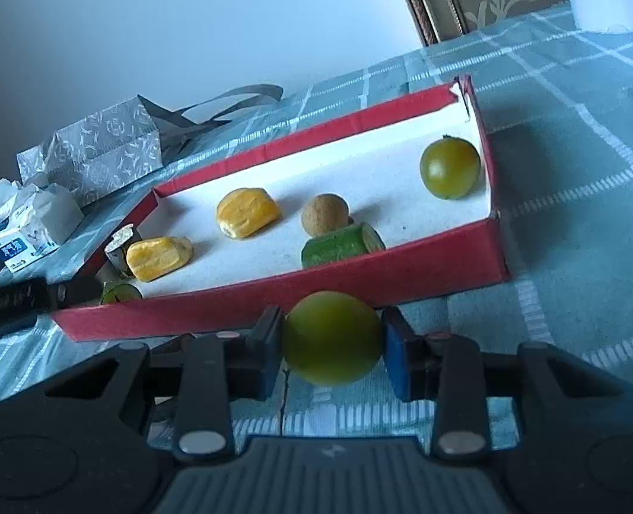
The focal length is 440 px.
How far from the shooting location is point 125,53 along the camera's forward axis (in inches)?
31.02

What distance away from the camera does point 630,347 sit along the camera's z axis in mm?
128

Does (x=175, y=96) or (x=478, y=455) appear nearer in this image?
(x=478, y=455)

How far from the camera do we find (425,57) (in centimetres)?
56.2

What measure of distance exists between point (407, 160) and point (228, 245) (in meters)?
0.145

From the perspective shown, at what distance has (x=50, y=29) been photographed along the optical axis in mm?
769

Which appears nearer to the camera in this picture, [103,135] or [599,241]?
[599,241]

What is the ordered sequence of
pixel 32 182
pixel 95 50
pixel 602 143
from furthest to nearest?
1. pixel 95 50
2. pixel 32 182
3. pixel 602 143

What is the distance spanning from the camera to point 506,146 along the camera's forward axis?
274mm

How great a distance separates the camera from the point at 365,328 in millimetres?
126

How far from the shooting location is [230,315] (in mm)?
227

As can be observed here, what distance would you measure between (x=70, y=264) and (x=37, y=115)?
690 millimetres

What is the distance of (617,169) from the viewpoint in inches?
7.93

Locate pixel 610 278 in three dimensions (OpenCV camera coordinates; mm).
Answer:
(121, 12, 155)

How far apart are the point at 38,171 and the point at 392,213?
632 mm

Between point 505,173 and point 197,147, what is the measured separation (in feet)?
1.665

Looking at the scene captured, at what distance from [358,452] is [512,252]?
6.47 inches

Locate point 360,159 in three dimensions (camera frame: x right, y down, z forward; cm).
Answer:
(3.5, -7.7, 34.2)

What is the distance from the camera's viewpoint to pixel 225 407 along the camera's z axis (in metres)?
0.070

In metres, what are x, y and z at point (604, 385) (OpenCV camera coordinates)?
(0.053, 0.025, 0.067)

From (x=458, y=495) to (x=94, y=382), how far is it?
0.228 ft

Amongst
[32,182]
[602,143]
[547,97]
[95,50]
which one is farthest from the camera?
[95,50]

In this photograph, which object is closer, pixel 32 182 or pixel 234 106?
pixel 32 182
